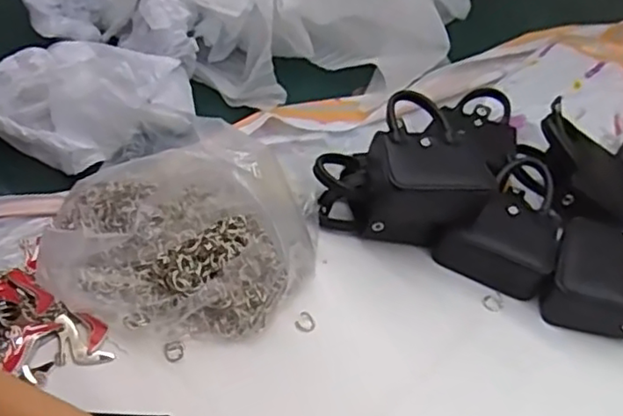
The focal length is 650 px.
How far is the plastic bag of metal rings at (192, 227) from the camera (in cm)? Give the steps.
Endpoints: (41, 284), (284, 170)
True span ≈ 18.1 cm
Apparent span = √((284 - 41)² + (284 - 170)²) = 268 px
Distance = focal length × true span / apparent span = 650 × 18.1 / 268 = 43.9 cm
